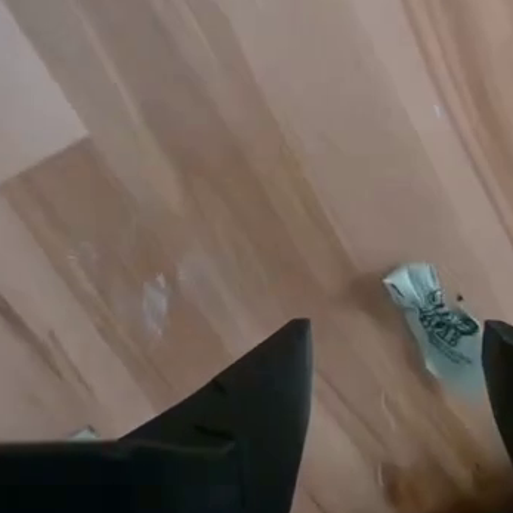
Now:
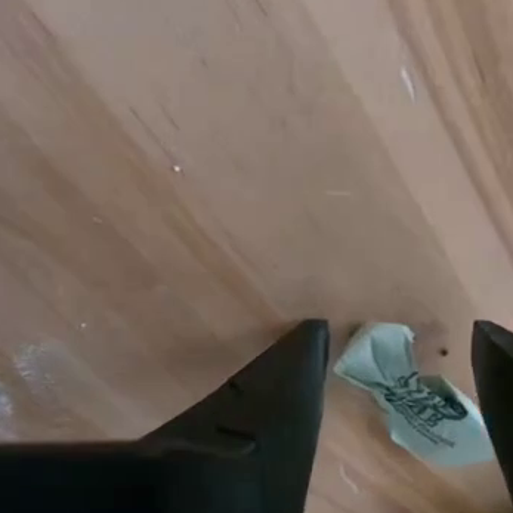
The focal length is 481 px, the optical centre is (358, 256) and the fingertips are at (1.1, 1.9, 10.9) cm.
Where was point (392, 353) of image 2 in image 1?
[423, 280]
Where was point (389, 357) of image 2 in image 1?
[422, 282]
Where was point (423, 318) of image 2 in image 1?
[445, 266]
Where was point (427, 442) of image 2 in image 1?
[451, 365]
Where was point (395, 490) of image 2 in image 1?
[423, 428]
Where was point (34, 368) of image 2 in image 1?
[189, 278]
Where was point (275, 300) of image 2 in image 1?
[352, 249]
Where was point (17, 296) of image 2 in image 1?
[194, 224]
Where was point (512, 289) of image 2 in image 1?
[507, 254]
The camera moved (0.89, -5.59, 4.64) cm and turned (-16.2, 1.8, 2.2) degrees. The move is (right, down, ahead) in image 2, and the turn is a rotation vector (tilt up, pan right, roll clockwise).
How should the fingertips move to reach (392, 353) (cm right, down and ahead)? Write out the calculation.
Same point in image 1: (423, 280)
Lens distortion: small
With the camera's turn undone = (423, 280) rotated by (16.2, -1.8, -2.2) degrees = (407, 140)
Shift in y = 140 − 353 = -213 px
Pixels from centre = 140 − 256 = -116 px
Depth = (focal length × move down − pixels from centre × move ahead) ÷ shift = (481 × (-5.59) − (-116) × 4.64) ÷ (-213) = (-2688.79 − (-538.24)) ÷ (-213) = -2150.55 ÷ (-213) = 10.1 cm
Right of the camera = (x − centre x) × depth ÷ focal length = (392 − 358) × 10.1 ÷ 481 = 0.7 cm
Down from the camera = (y − centre y) × depth ÷ focal length = (353 − 256) × 10.1 ÷ 481 = 2.0 cm
Offset = (right, down, depth) − fingertips = (0.7, 2.0, 10.1) − (1.1, 1.9, 10.9) = (-0.4, 0.1, -0.8) cm
Would closing now pinch that exact spot? yes
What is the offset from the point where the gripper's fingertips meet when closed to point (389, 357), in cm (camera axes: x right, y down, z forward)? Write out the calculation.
Same point in image 1: (422, 282)
Lens distortion: small
With the camera's turn undone = (422, 282) rotated by (16.2, -1.8, -2.2) degrees = (406, 142)
Shift in y = 142 − 357 = -215 px
Pixels from centre = 142 − 256 = -114 px
Depth = (focal length × move down − pixels from centre × move ahead) ÷ shift = (481 × (-5.59) − (-114) × 4.64) ÷ (-215) = (-2688.79 − (-528.96)) ÷ (-215) = -2159.83 ÷ (-215) = 10.0 cm
Right of the camera = (x − centre x) × depth ÷ focal length = (389 − 358) × 10.0 ÷ 481 = 0.6 cm
Down from the camera = (y − centre y) × depth ÷ focal length = (357 − 256) × 10.0 ÷ 481 = 2.1 cm
Offset = (right, down, depth) − fingertips = (0.6, 2.1, 10.0) − (1.1, 1.9, 10.9) = (-0.5, 0.2, -0.9) cm
Would closing now pinch that exact spot? yes
